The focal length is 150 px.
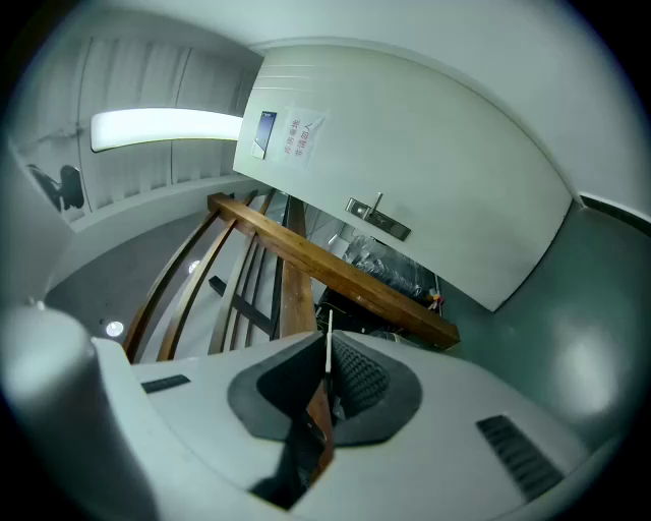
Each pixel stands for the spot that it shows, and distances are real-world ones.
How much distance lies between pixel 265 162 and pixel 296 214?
96.6 cm

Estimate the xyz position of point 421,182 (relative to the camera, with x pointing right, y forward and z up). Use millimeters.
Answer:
(436, 604, 347)

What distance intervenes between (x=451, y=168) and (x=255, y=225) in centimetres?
123.1

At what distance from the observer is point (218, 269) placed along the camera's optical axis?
2.279 meters

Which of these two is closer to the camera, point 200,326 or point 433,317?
point 433,317

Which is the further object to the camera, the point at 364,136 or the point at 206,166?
the point at 206,166

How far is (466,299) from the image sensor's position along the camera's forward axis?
103.7cm

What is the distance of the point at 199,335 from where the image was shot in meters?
1.545

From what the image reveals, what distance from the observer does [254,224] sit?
3.523 feet

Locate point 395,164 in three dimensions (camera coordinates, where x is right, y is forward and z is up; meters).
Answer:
(0.314, 0.613, 0.431)

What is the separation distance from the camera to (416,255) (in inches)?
29.90

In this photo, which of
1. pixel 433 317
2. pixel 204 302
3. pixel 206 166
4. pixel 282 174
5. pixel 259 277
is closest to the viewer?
pixel 282 174

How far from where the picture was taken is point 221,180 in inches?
50.50

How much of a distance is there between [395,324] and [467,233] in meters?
0.740

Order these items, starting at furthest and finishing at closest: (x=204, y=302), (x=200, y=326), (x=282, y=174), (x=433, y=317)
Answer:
(x=204, y=302), (x=200, y=326), (x=433, y=317), (x=282, y=174)

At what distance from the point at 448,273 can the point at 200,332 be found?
2648 millimetres

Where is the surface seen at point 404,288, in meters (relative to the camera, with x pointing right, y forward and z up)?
(0.776, 1.435, -0.310)

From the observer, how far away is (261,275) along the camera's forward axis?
2.586 meters

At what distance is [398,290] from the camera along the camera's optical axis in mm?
1453

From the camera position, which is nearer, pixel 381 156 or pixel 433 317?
pixel 381 156

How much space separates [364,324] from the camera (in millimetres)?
1490

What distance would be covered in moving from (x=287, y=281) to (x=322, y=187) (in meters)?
0.615

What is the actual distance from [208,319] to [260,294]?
865 millimetres
